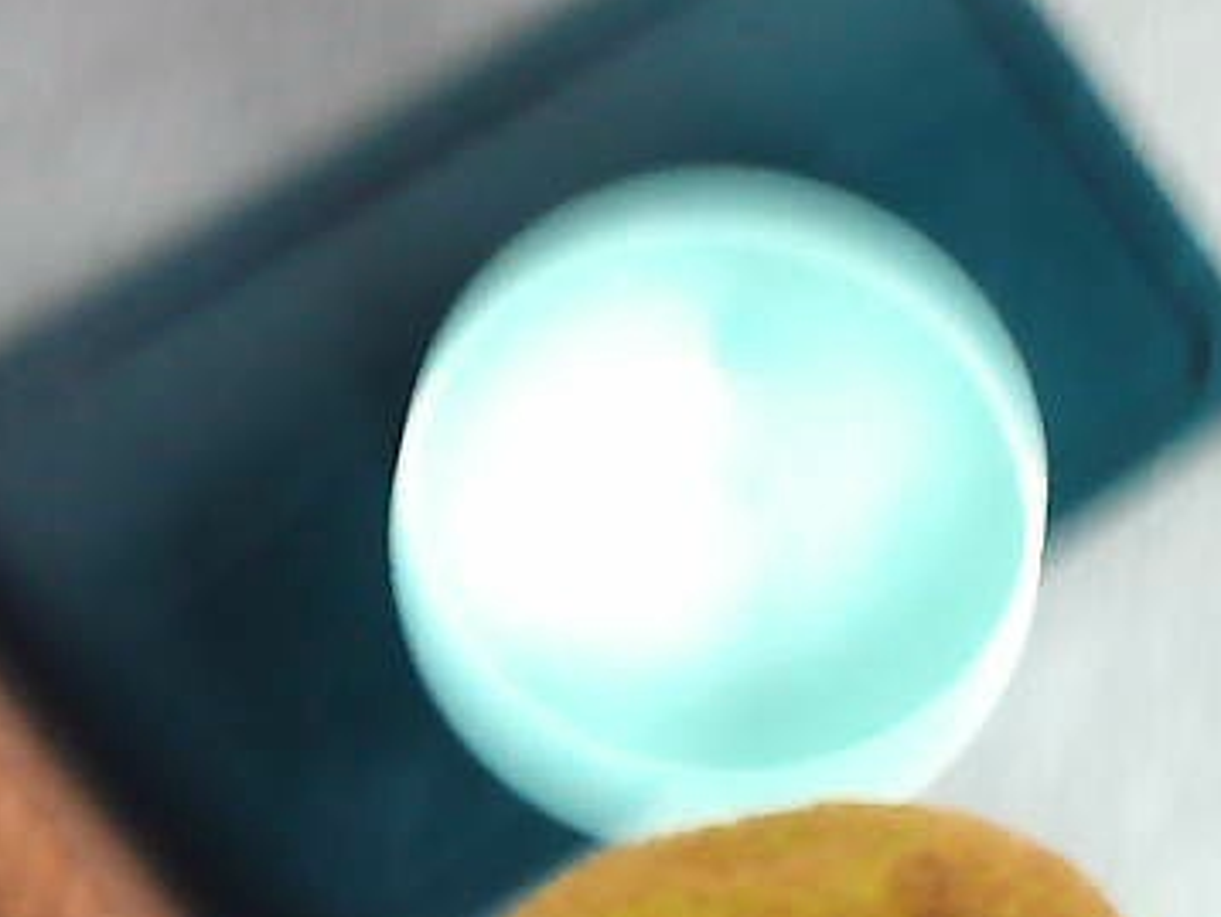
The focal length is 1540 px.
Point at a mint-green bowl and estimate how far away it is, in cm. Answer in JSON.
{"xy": [717, 502], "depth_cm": 34.4}
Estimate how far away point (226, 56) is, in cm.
33.9
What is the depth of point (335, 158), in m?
0.338
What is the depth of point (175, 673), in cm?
32.7
